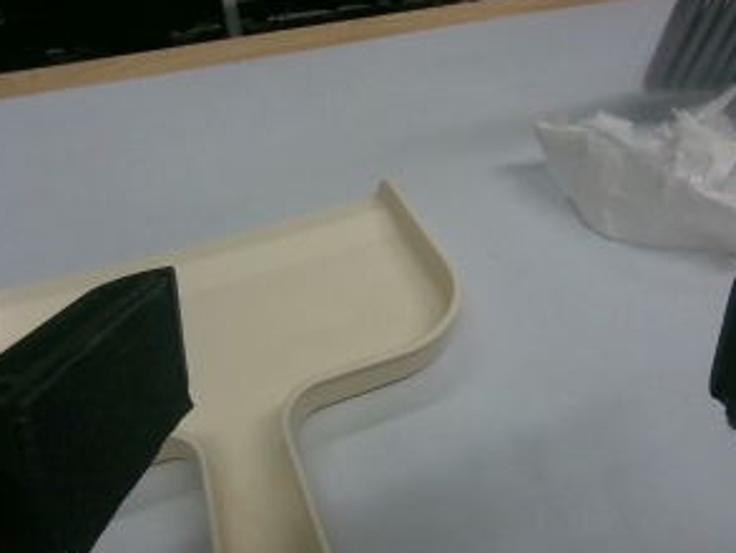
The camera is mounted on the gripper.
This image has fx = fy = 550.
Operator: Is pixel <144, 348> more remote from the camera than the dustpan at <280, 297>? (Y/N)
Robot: N
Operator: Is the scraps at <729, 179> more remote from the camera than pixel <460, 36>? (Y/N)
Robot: N
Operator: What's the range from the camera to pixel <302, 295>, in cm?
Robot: around 22.3cm
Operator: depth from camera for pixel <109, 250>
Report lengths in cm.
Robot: around 24.8cm
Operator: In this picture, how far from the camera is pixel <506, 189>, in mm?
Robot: around 269mm
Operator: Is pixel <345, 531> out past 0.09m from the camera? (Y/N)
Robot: Y
